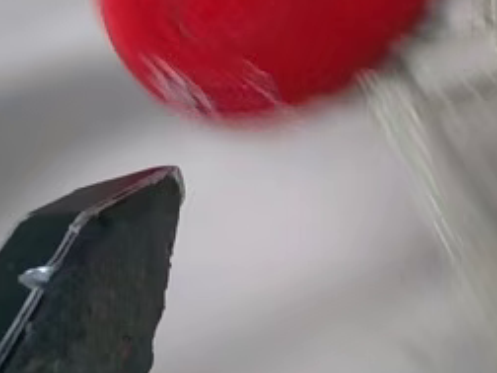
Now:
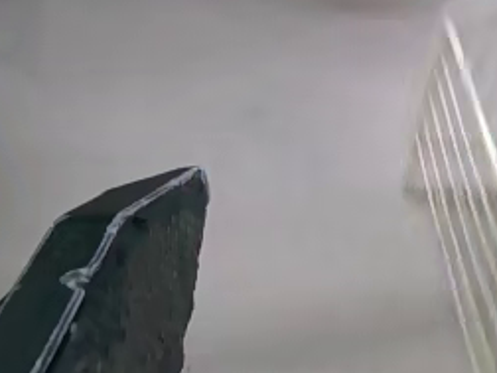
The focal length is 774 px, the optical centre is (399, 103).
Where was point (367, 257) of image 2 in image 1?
[334, 204]
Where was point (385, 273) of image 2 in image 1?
[357, 215]
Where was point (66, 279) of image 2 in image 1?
on the gripper
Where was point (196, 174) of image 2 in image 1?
on the gripper
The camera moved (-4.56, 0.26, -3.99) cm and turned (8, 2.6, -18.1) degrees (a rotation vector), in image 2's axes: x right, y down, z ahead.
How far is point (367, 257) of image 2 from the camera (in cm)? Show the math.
Same point in image 1: (334, 204)
Lens distortion: small
Without the rotation = (334, 204) rotated by (-8, -2.6, 18.1) degrees = (250, 284)
Parallax in x = 250 - 367 = -117 px
Pixels from centre = 250 - 399 = -149 px
Depth = (focal length · move right - pixels from centre · move ahead) / parallax = (774 · (-4.56) - (-149) · (-3.99)) / (-117) = (-3529.44 - 594.51) / (-117) = -4123.95 / (-117) = 35.2 cm
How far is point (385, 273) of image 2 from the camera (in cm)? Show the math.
Same point in image 1: (357, 215)
Lens distortion: small
Without the rotation = (357, 215) rotated by (-8, -2.6, 18.1) degrees = (269, 302)
Parallax in x = 269 - 385 = -116 px
Pixels from centre = 269 - 399 = -130 px
Depth = (focal length · move right - pixels from centre · move ahead) / parallax = (774 · (-4.56) - (-130) · (-3.99)) / (-116) = (-3529.44 - 518.7) / (-116) = -4048.14 / (-116) = 34.9 cm
